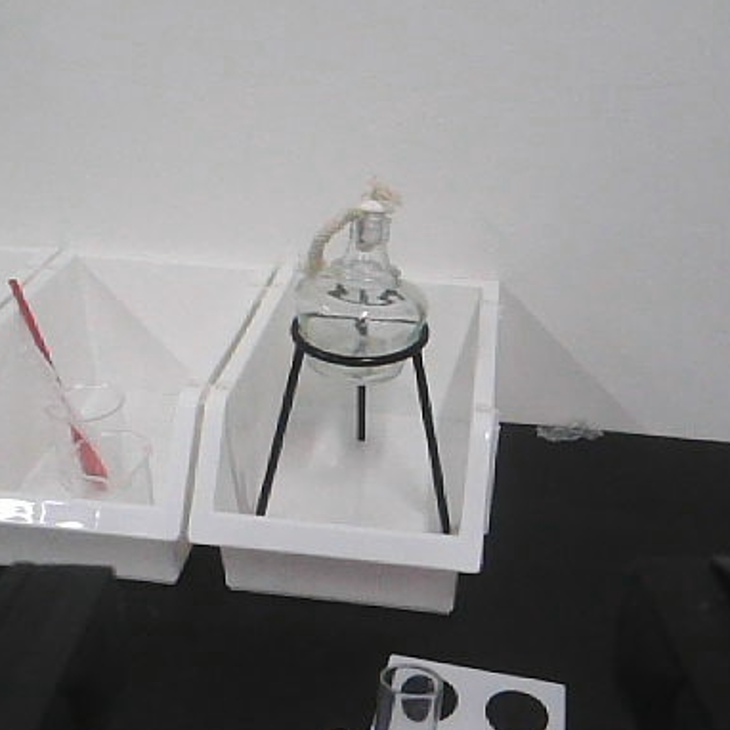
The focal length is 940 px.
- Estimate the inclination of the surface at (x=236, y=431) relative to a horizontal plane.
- 86°
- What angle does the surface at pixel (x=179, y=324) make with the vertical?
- 3°
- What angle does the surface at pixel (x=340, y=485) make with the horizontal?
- 1°
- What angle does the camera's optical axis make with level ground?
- 29°
